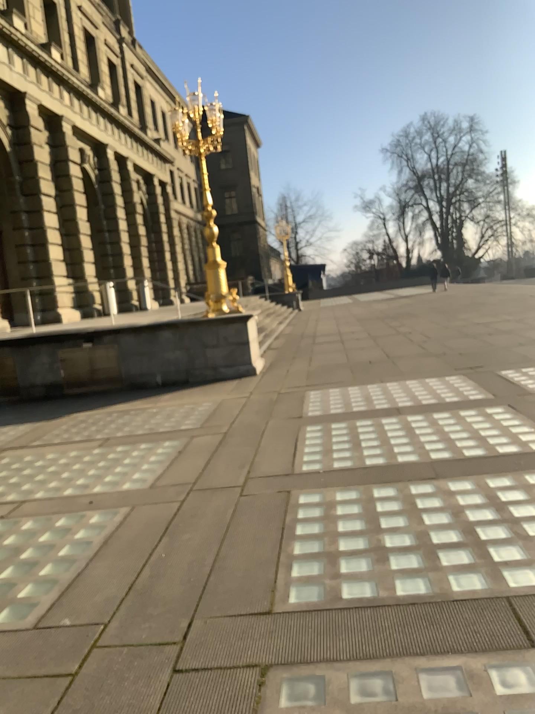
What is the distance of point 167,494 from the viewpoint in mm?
4719

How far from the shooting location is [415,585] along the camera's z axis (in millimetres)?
2998

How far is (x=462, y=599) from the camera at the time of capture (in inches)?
111

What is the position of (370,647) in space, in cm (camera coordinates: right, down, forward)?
(44, 126, 254)

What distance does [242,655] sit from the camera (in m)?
2.59

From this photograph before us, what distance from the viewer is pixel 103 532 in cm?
411

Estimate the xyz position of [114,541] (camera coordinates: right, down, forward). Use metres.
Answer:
(-1.00, 1.26, 3.95)

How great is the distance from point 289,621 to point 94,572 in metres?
1.35

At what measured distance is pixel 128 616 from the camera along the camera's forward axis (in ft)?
9.92

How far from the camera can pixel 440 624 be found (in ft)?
8.68

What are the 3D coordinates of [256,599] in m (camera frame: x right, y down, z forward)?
(-0.05, 1.27, 3.04)

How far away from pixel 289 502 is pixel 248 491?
43 cm

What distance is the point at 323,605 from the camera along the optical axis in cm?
291

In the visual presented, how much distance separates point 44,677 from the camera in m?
2.60
